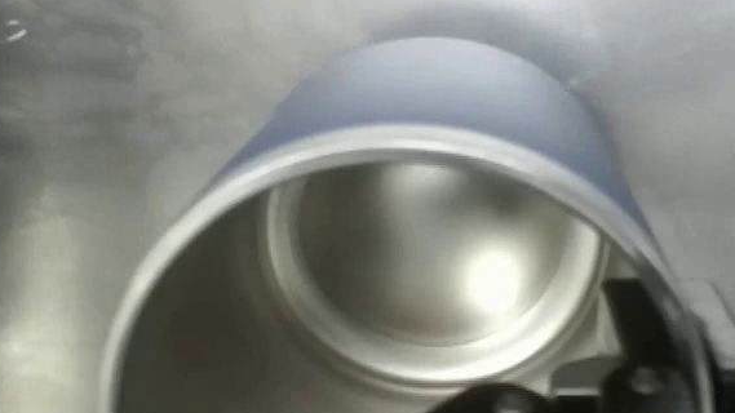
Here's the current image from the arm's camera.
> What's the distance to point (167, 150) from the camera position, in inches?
10.5 in
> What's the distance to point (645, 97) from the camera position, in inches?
9.2 in
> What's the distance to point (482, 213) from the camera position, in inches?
8.9 in
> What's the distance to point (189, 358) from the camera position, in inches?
7.0 in
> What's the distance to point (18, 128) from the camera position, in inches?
10.6 in
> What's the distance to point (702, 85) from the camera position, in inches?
9.1 in
